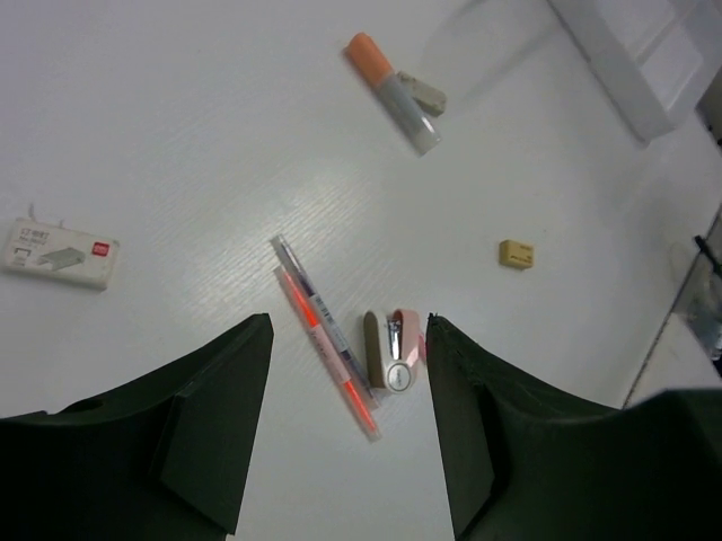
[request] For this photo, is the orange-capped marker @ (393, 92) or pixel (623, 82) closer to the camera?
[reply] The orange-capped marker @ (393, 92).
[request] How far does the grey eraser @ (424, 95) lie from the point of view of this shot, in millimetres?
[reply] 411 millimetres.
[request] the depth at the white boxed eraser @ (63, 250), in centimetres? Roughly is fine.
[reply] 26 centimetres.
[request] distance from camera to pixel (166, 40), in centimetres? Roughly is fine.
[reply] 33 centimetres.
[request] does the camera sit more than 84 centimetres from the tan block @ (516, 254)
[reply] No.
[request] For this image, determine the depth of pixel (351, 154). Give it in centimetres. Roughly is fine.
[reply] 38 centimetres.
